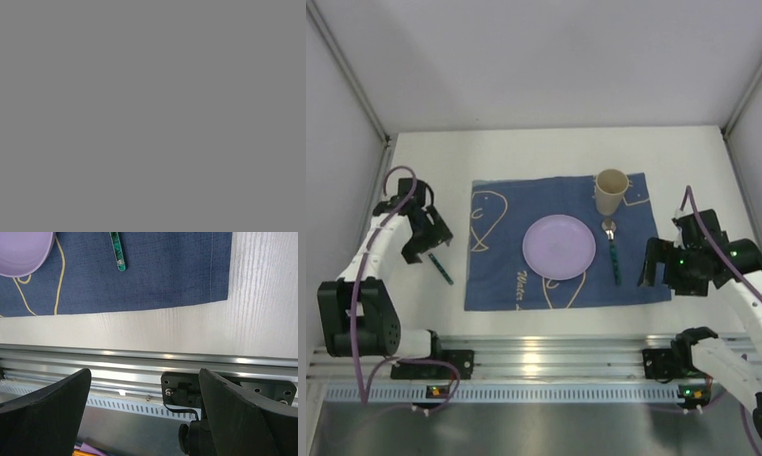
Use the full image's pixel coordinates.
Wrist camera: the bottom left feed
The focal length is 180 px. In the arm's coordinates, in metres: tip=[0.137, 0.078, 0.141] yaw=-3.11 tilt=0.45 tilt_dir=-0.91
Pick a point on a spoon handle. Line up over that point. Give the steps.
Spoon handle: pixel (117, 251)
Where the gripper would land: (170, 315)
Offset right in the image ≈ -0.072 m
Offset up in the image ≈ 0.081 m
Image right, in the arm's axes = (cos(yaw), sin(yaw)) = (cos(-3.11), sin(-3.11)) = (-1.000, -0.032)
Image up, in the arm's axes = (-sin(yaw), cos(yaw)) = (0.032, -1.000)
Move = offset right × image right + offset up × image up = -0.072 × (-1.000, -0.032) + 0.081 × (0.032, -1.000) = (0.075, -0.079) m
New position = tip + move = (0.137, 0.078) + (0.075, -0.079) = (0.212, -0.001) m
Length of the move = √(0.075² + (-0.079)²) = 0.109 m
Lined up already (within 0.02 m)? 0.109 ≥ 0.02, so no
